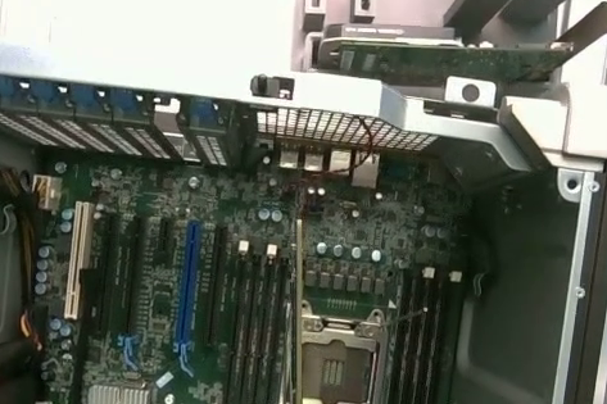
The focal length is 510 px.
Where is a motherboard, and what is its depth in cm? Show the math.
Position in the image: (170, 273)
Edges: (46, 337), (440, 337)
Span in pixels = 440 - 46 = 394 px
Real span ≈ 29.4 cm
Distance = focal length * real span / span in pixels = 510 * 29.4 / 394 = 38.1 cm
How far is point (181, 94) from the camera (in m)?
0.23
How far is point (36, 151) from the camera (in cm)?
36.8
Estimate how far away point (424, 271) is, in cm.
36.8
